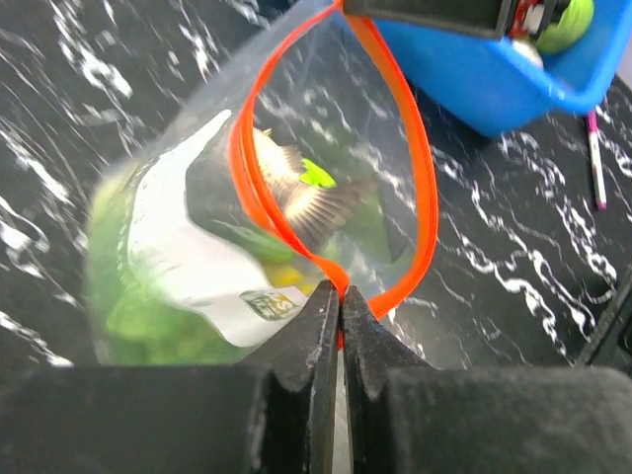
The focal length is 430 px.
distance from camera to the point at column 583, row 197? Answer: 49.5 centimeters
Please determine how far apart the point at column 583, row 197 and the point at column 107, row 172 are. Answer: 51.6 centimeters
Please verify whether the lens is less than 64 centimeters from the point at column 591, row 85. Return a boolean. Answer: true
